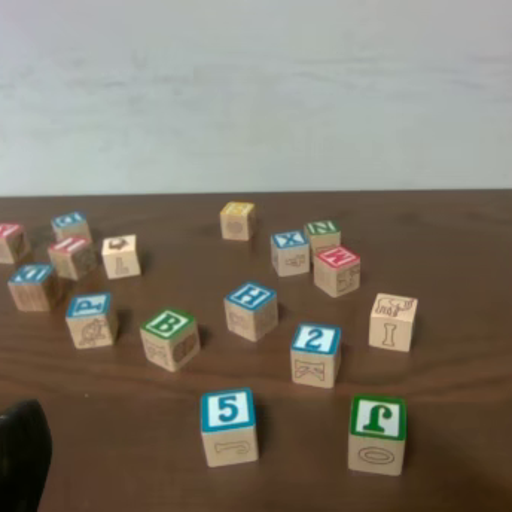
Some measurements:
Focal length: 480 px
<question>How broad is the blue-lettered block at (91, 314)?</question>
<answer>~3.4 cm</answer>
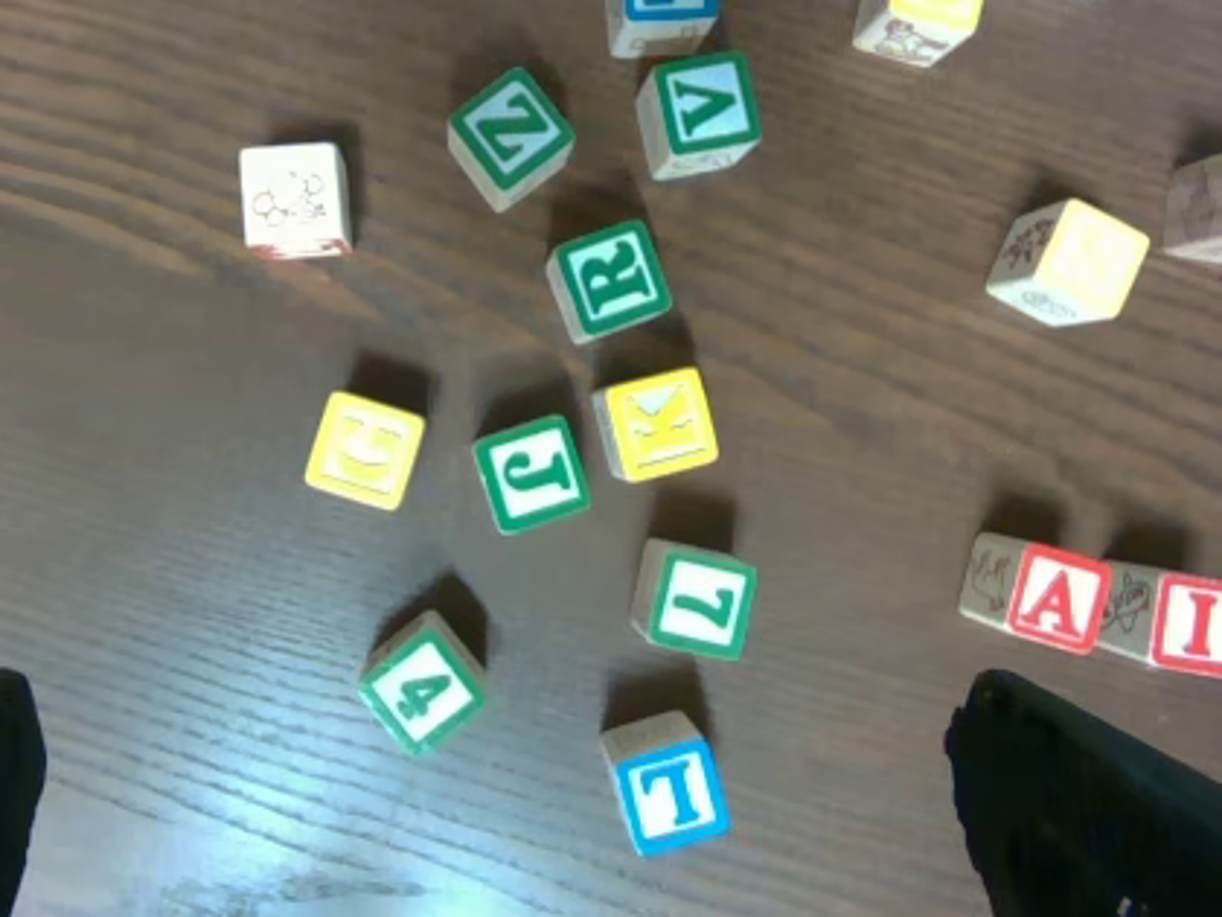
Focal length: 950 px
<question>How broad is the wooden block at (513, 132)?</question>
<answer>~3.4 cm</answer>
